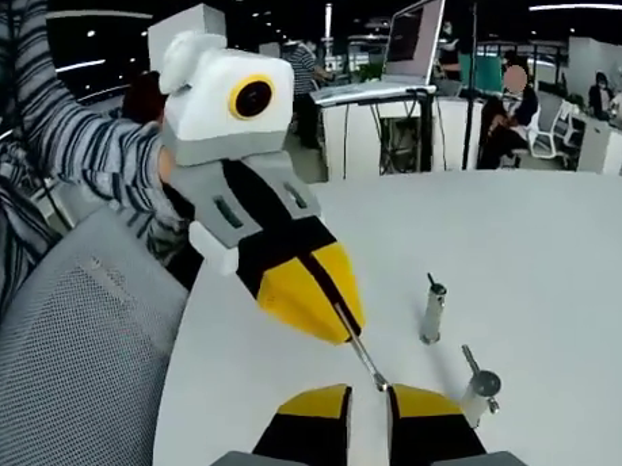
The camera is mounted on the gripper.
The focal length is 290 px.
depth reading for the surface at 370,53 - 3912 mm
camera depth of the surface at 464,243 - 340 mm
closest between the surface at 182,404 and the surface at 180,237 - the surface at 182,404
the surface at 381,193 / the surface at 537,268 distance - 293 mm
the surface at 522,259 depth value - 291 mm
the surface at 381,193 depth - 492 mm
